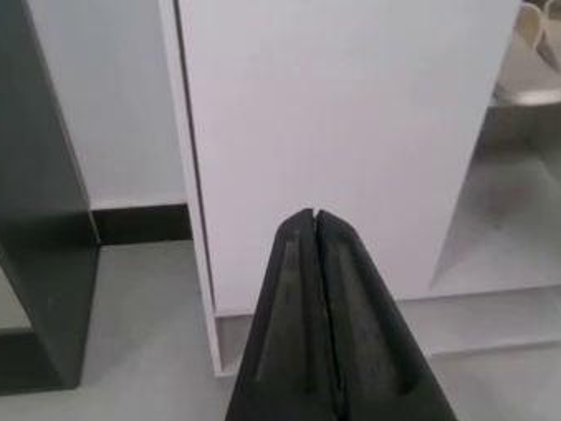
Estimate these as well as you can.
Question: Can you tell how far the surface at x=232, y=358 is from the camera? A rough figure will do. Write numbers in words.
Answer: seventy centimetres

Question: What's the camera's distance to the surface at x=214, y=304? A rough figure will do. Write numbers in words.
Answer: sixty-one centimetres

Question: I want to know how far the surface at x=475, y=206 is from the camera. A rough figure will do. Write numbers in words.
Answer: seventy-four centimetres

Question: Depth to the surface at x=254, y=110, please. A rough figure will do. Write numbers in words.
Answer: forty-five centimetres

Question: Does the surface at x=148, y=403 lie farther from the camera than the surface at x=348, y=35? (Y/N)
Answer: Y

